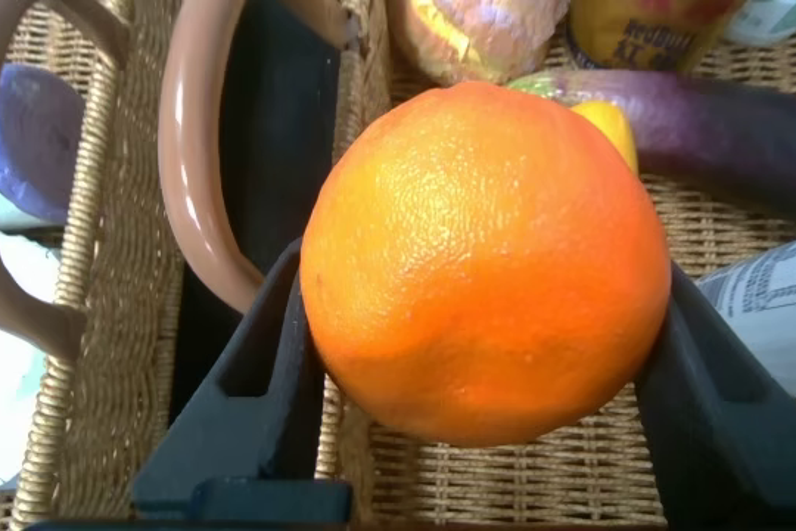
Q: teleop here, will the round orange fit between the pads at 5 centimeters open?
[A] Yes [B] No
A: [B]
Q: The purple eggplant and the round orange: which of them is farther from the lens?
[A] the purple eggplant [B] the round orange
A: [A]
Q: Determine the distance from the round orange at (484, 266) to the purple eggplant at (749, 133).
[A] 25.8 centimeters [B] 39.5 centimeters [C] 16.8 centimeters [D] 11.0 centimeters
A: [C]
